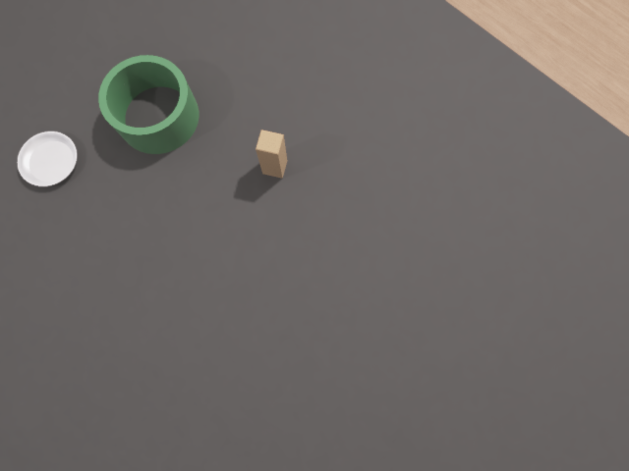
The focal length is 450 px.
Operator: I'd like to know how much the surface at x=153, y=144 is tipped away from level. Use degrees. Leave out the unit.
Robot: 90
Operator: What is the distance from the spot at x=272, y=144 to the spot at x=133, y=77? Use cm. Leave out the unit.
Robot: 19
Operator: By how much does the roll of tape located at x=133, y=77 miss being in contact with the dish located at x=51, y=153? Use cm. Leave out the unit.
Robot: 5
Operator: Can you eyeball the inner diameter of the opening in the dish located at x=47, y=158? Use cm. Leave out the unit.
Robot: 6
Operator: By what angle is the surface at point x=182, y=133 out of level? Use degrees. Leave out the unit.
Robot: 90
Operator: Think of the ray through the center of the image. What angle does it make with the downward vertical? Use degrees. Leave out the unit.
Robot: 13
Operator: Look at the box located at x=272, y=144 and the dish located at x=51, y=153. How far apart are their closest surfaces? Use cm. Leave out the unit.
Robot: 20
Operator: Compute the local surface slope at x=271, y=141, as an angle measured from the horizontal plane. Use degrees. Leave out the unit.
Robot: 0
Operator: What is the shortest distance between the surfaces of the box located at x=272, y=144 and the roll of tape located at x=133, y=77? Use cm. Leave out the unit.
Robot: 9
